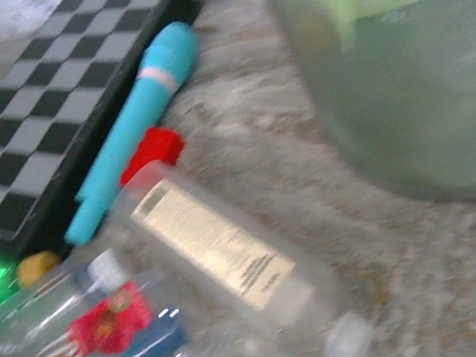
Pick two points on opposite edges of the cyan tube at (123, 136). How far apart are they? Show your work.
Physical span: about 23.7 cm
Opposite edges: (64, 235), (189, 27)
Apparent span = sqrt((189 - 64)^2 + (235 - 27)^2) = 243 px
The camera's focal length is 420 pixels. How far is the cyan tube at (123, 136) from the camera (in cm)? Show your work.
Distance = focal length * physical span / apparent span = 420 * 23.7 / 243 = 41.0 cm
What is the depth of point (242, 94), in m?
0.40
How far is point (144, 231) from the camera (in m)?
0.29
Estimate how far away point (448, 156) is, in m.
0.24
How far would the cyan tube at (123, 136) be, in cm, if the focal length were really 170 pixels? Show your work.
Distance = focal length * physical span / apparent span = 170 * 23.7 / 243 = 16.6 cm
